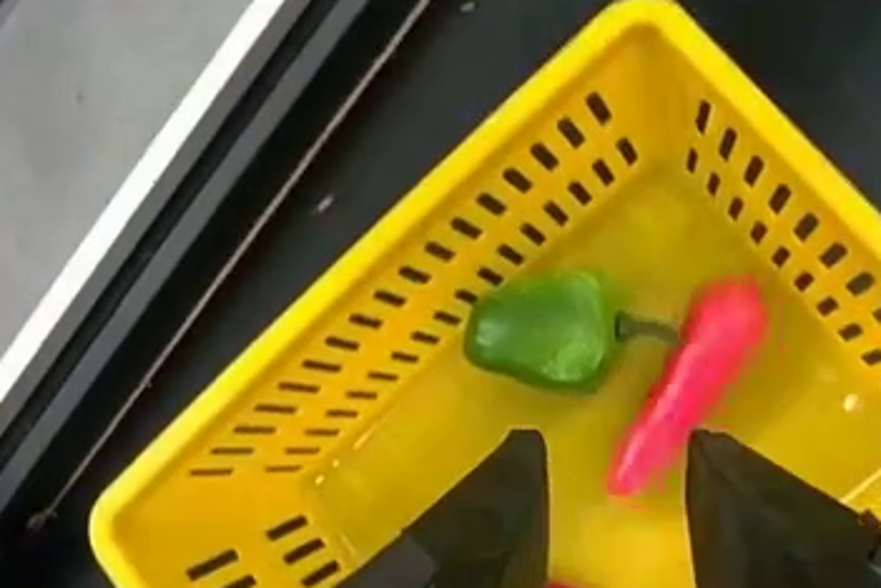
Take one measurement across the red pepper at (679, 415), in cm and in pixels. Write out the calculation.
Actual size ≈ 5.2 cm
Edge pixels: (642, 488), (748, 280)
Size in the image = √((748 - 642)² + (488 - 280)²) = 233 px
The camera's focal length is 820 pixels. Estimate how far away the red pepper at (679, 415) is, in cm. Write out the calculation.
Depth = focal length × actual size / size in the image = 820 × 5.2 / 233 = 18.3 cm
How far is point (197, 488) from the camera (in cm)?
17.3
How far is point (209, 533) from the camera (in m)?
0.178
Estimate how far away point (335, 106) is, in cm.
20.9
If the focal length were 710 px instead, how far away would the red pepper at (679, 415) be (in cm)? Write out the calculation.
Depth = focal length × actual size / size in the image = 710 × 5.2 / 233 = 15.8 cm
